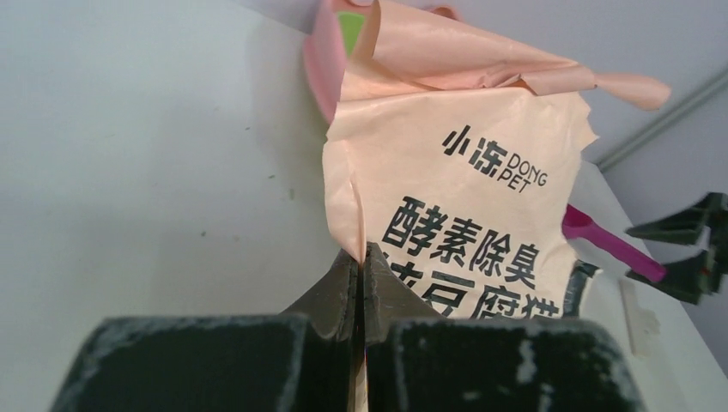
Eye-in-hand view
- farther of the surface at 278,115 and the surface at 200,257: surface at 278,115
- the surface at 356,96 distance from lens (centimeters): 13
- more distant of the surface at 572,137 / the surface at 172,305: surface at 172,305
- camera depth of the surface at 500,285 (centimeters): 18
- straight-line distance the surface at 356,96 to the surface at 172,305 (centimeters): 24
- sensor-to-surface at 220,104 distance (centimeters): 43
